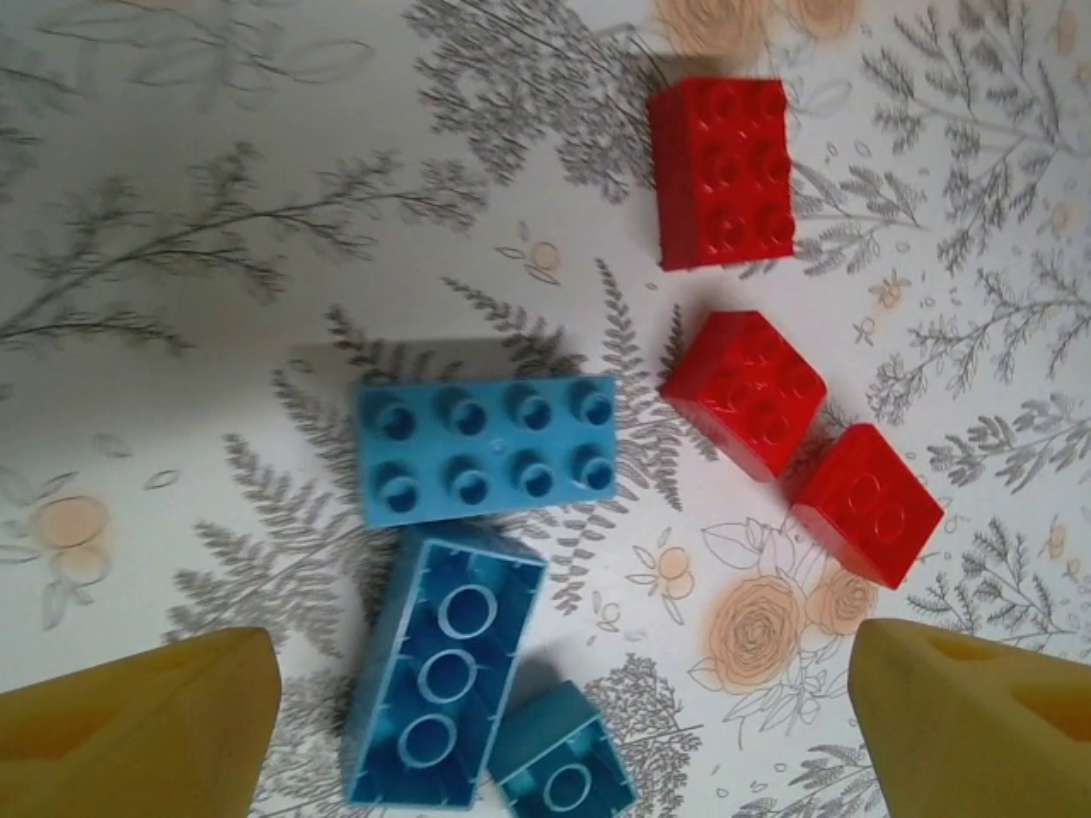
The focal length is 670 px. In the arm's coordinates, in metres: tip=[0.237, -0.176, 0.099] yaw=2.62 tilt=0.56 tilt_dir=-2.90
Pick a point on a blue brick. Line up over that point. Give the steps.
Blue brick: pixel (449, 450)
Going straight down, the gripper lands at: (448, 544)
Gap right in the picture ≈ 0.001 m
Gap up in the picture ≈ 0.021 m
Picture right, in the arm's axes = (cos(yaw), sin(yaw)) = (cos(2.62), sin(2.62)) = (-0.867, 0.498)
Picture up, in the arm's axes = (-sin(yaw), cos(yaw)) = (-0.498, -0.867)
Move = gap right · picture right + gap up · picture up = 0.001 · (-0.867, 0.498) + 0.021 · (-0.498, -0.867) = (-0.011, -0.018) m
Target = tip + move = (0.237, -0.176) + (-0.011, -0.018) = (0.226, -0.194) m
Distance to move = √((-0.011)² + (-0.018)²) = 0.021 m
Lined up to begin with (within 0.02 m)? 0.021 ≥ 0.02, so no
